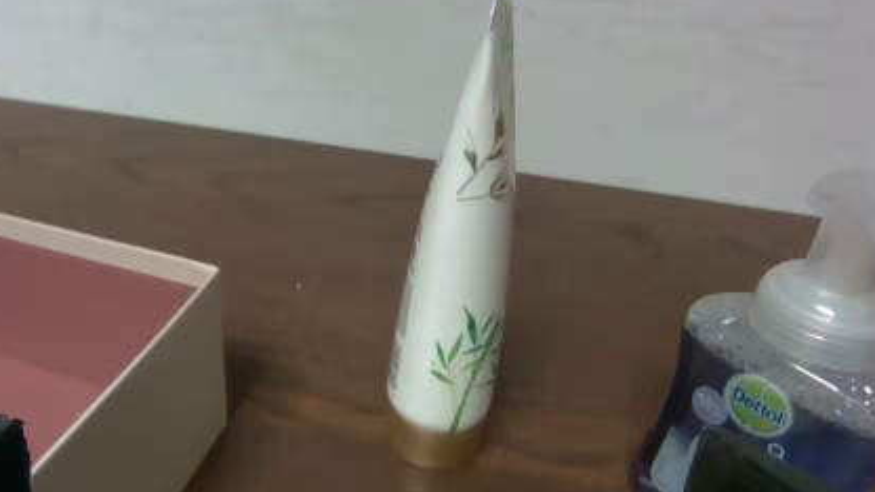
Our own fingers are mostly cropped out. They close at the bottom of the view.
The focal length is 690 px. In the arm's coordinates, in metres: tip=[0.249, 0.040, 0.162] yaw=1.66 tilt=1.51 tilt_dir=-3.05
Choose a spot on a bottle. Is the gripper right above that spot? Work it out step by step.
Bottle: pixel (791, 379)
Going straight down, the gripper lands: below the image
Offset right in the image ≈ 0.154 m
Offset up in the image ≈ 0.118 m
Image right, in the arm's axes = (cos(yaw), sin(yaw)) = (cos(1.66), sin(1.66)) = (-0.089, 0.996)
Image up, in the arm's axes = (-sin(yaw), cos(yaw)) = (-0.996, -0.089)
Move = offset right × image right + offset up × image up = 0.154 × (-0.089, 0.996) + 0.118 × (-0.996, -0.089) = (-0.131, 0.143) m
New position = tip + move = (0.249, 0.040) + (-0.131, 0.143) = (0.118, 0.183) m
Distance to move = √((-0.131)² + 0.143²) = 0.194 m
Lined up (within 0.02 m)? 0.194 ≥ 0.02, so no
